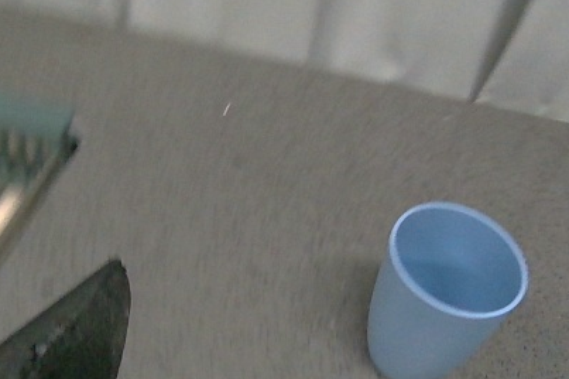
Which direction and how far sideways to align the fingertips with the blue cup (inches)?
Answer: right by 3.4
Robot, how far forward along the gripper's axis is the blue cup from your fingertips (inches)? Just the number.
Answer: 8.1
